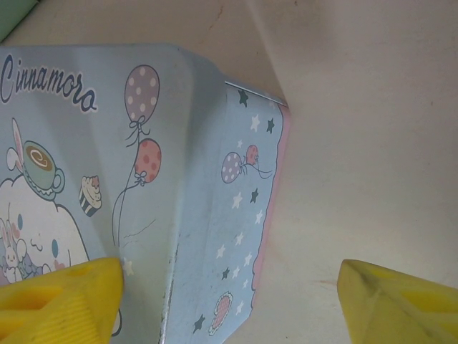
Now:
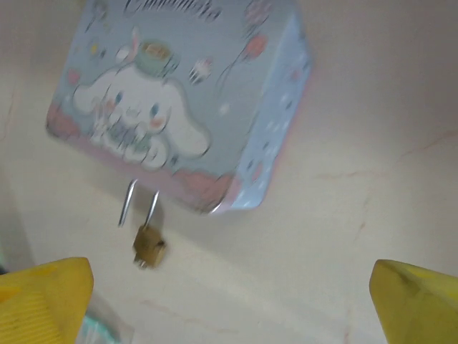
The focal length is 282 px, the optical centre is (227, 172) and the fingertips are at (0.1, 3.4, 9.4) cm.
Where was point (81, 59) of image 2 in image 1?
out of view
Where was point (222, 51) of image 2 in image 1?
[108, 166]
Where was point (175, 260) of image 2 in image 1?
out of view
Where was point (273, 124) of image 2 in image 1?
[229, 241]
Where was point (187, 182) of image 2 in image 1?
out of view
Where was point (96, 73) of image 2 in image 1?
out of view
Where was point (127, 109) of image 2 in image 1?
[29, 241]
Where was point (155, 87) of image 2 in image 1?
[49, 213]
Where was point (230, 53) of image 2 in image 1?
[118, 169]
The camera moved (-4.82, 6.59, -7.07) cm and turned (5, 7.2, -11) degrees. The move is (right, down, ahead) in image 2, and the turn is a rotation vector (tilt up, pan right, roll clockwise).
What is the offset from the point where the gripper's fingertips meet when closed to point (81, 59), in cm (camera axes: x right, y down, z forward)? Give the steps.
Same point in image 1: out of view, so can't triangulate
Depth by eye ≈ 21.5 cm
Right of the camera = (x - centre x) · depth / focal length = (81 - 227) · 21.5 / 282 = -11.1 cm
Down from the camera = (y - centre y) · depth / focal length = (59 - 172) · 21.5 / 282 = -8.6 cm
Offset = (right, down, depth) - fingertips = (-11.1, -8.6, 21.5) - (0.1, 3.4, 9.4) = (-11.2, -12.0, 12.1) cm
Between the fingers? no
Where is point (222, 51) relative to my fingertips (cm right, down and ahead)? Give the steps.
Same point in image 1: (108, 166)
Lens distortion: small
With the camera's turn undone = (108, 166) rotated by (-5, -7.2, 11) degrees = (65, 163)
Parallax in x = 65 - 222 = -157 px
Pixels from centre = 65 - 227 = -162 px
Depth = (focal length · move right - pixels from centre · move ahead) / parallax = (282 · (-4.82) - (-162) · (-7.07)) / (-157) = (-1359.24 - 1145.34) / (-157) = -2504.58 / (-157) = 16.0 cm
Right of the camera = (x - centre x) · depth / focal length = (222 - 227) · 16.0 / 282 = -0.3 cm
Down from the camera = (y - centre y) · depth / focal length = (51 - 172) · 16.0 / 282 = -6.9 cm
Offset = (right, down, depth) - fingertips = (-0.3, -6.9, 16.0) - (0.1, 3.4, 9.4) = (-0.4, -10.3, 6.6) cm
Between the fingers? no
